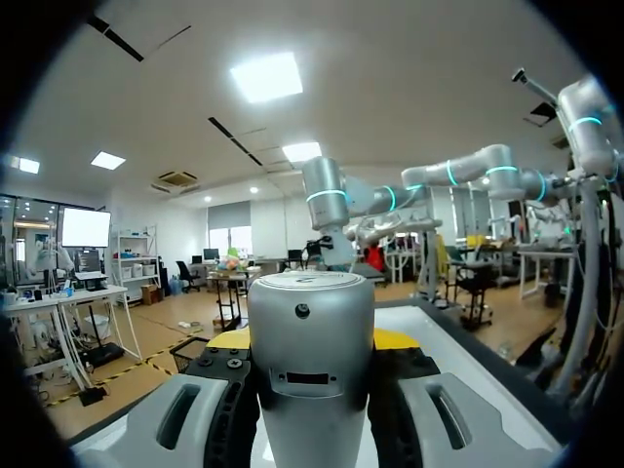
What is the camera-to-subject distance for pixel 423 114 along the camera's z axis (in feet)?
6.871

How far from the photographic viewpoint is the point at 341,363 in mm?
66

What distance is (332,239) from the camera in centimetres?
47.5

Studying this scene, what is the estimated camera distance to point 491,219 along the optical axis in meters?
3.655

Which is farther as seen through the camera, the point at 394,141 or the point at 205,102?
the point at 394,141

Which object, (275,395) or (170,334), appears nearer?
(275,395)

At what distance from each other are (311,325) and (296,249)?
495.4 cm

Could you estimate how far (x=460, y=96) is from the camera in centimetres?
152.4

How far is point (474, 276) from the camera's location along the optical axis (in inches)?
75.09

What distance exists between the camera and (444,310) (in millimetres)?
1710

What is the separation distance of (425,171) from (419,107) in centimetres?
206.2

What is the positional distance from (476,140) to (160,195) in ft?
22.701

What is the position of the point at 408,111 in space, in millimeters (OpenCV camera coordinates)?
(1174, -1673, 2090)

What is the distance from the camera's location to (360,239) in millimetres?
1800

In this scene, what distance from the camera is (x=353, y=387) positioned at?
0.217 ft

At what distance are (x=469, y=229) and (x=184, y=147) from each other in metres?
5.803

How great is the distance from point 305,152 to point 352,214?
3099 mm

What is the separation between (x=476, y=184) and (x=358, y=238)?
4.198m

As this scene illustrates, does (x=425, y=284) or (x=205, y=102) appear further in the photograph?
(x=425, y=284)

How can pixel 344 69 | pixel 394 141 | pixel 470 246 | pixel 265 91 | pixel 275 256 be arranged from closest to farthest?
pixel 344 69, pixel 265 91, pixel 394 141, pixel 470 246, pixel 275 256

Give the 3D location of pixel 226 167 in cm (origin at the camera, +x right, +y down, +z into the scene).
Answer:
(-169.9, -139.7, 345.3)

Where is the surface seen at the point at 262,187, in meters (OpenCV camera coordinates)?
(-1.283, -1.272, 4.671)

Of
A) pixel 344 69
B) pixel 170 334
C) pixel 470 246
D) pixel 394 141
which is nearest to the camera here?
pixel 344 69
